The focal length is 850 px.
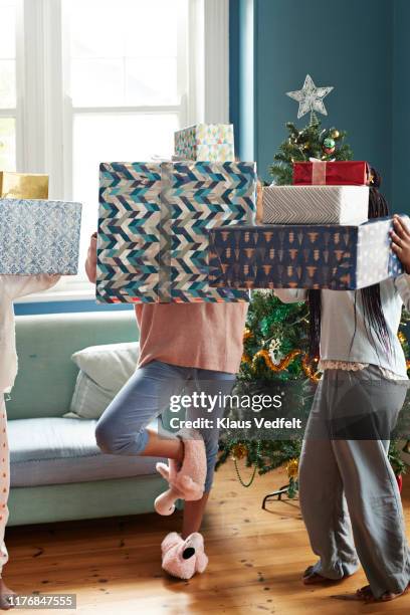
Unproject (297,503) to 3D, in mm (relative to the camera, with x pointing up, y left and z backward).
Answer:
(-880, -416, -3801)

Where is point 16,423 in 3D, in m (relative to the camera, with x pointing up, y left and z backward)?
(-0.49, 0.80, -3.61)

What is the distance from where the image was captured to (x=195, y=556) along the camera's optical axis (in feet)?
10.0

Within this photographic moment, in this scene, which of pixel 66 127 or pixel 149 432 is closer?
pixel 149 432

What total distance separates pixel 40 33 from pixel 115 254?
333 cm

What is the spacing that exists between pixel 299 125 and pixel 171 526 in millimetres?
2100

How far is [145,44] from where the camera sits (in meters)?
4.52

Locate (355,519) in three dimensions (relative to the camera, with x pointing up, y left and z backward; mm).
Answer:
(-682, -484, -2734)

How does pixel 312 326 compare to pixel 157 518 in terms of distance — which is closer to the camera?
pixel 312 326

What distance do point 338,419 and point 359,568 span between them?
85 cm

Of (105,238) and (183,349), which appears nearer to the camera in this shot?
(105,238)

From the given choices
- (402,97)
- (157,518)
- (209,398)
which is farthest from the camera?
(402,97)

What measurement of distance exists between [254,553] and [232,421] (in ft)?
5.25

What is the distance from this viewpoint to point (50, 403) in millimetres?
3777

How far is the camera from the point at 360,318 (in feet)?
8.24

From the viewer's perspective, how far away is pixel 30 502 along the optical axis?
3322 millimetres

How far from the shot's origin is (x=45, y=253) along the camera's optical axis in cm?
185

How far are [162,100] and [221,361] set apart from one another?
2.24 meters

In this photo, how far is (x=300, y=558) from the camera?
3.21m

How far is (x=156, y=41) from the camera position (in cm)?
454

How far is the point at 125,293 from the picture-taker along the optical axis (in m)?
1.32

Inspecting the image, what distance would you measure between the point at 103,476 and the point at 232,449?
0.53 meters

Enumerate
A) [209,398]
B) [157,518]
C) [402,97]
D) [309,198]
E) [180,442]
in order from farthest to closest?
[402,97]
[157,518]
[180,442]
[209,398]
[309,198]
